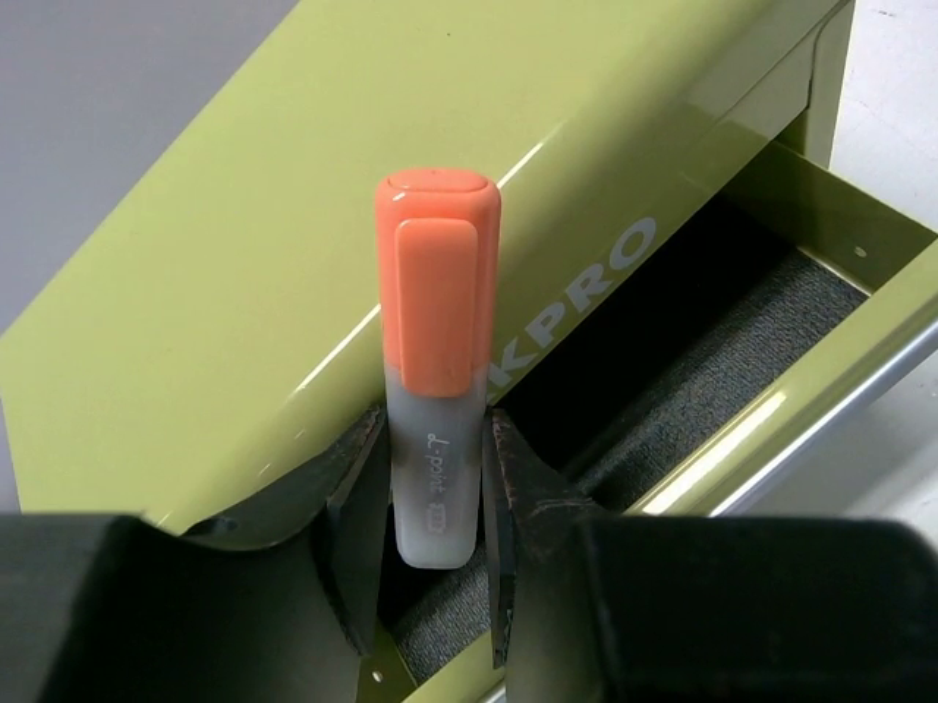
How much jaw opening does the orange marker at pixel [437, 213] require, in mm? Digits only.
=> 21
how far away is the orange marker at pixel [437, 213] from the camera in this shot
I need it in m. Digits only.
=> 0.100
